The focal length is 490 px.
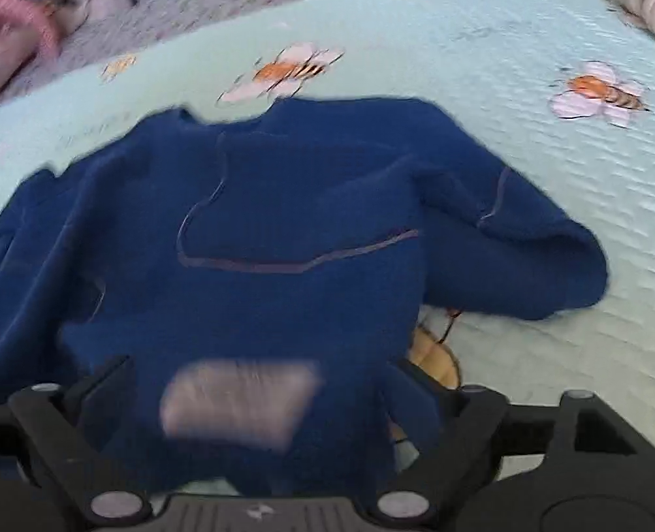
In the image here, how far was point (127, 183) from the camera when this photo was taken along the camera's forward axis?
437 millimetres

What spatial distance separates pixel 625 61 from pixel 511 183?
0.312m

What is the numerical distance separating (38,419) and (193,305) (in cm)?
22.7

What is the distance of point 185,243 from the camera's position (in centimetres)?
34.5

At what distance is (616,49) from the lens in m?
0.471

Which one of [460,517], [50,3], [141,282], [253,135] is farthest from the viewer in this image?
[50,3]

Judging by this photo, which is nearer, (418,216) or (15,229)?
(418,216)

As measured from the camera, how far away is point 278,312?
0.274m

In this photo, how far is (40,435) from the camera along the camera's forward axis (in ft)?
0.219

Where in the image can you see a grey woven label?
(238,402)

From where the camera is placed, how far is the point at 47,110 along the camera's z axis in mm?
771

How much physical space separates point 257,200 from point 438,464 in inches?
12.40

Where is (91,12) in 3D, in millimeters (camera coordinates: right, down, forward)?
(-864, -961, 1503)

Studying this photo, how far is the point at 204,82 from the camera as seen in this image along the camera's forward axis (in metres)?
0.645

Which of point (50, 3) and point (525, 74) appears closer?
point (525, 74)

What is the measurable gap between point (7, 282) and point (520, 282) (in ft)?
1.221

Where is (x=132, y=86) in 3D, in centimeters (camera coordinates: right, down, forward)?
(-31.4, -29.6, 71.7)

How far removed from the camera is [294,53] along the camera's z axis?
2.111ft
